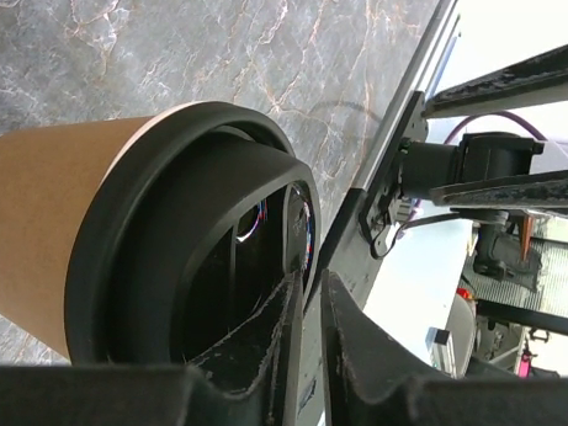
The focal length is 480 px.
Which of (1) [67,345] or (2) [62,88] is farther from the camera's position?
(2) [62,88]

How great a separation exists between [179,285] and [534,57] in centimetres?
9.5

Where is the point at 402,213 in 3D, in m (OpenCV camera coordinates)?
(0.134, 0.001, 0.541)

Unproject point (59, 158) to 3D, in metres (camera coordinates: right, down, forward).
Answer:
(-0.057, -0.014, 0.125)

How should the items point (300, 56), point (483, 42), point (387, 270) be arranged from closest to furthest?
point (300, 56)
point (387, 270)
point (483, 42)

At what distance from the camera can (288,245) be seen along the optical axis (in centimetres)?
14.0

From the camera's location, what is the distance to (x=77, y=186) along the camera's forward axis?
113mm

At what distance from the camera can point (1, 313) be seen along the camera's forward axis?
0.143 m

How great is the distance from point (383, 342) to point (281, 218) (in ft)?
0.172

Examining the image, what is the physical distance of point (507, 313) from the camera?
4.416 m

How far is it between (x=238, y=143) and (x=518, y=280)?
458.7cm

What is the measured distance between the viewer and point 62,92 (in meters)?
0.192

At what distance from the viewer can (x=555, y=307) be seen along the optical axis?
4147mm

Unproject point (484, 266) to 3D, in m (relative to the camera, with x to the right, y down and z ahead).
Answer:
(1.712, 0.457, 4.007)

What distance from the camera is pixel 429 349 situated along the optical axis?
0.870 m

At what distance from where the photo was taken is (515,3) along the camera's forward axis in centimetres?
64.2

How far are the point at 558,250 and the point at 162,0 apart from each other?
15.119ft

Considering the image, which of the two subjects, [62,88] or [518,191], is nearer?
[518,191]

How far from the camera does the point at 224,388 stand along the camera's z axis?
67 millimetres

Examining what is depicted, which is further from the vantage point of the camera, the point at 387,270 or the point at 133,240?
the point at 387,270

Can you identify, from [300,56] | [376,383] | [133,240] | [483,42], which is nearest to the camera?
[376,383]

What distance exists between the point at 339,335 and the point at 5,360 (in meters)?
0.154

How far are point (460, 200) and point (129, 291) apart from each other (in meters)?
0.084
